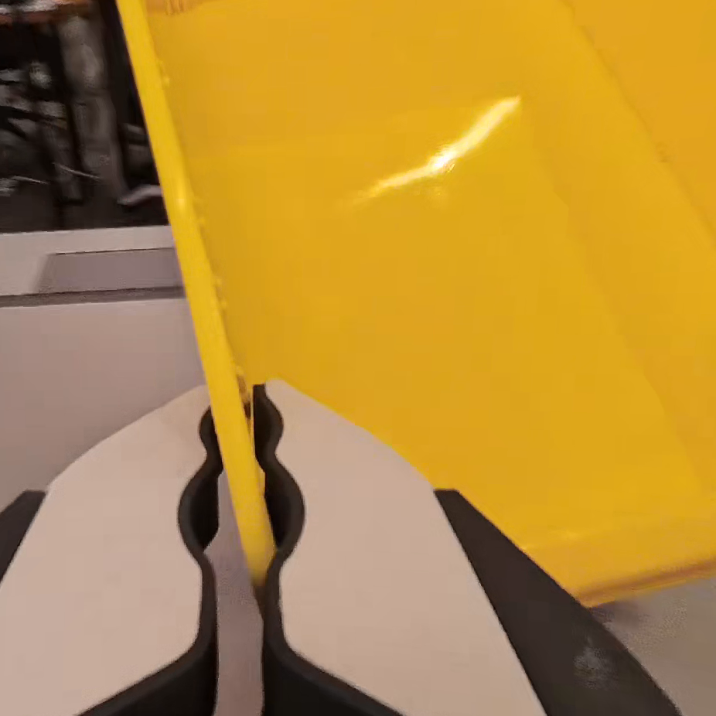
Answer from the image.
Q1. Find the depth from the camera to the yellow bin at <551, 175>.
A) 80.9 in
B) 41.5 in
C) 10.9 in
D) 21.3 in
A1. C) 10.9 in

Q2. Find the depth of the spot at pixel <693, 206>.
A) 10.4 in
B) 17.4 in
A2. A) 10.4 in

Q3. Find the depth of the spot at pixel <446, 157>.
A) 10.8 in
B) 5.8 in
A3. A) 10.8 in

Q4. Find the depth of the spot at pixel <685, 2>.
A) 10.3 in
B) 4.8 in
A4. A) 10.3 in

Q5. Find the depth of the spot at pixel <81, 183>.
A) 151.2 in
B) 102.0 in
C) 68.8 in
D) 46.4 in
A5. B) 102.0 in

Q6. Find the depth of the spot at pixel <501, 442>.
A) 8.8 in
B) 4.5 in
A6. A) 8.8 in

